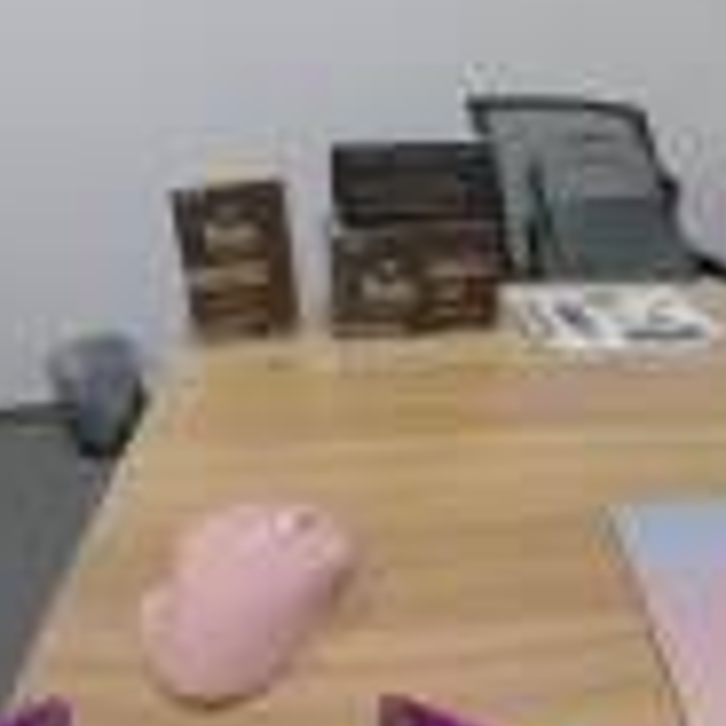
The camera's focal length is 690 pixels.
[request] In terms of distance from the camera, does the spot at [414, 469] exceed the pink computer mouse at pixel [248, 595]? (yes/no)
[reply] Yes
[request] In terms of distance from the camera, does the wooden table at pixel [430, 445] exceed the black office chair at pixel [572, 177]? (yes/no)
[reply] No
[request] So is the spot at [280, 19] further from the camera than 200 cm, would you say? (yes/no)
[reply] No
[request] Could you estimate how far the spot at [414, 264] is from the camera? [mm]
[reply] 589 mm
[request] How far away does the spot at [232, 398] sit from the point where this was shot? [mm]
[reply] 532 mm
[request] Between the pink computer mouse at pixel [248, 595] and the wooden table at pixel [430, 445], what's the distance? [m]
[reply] 0.202 m
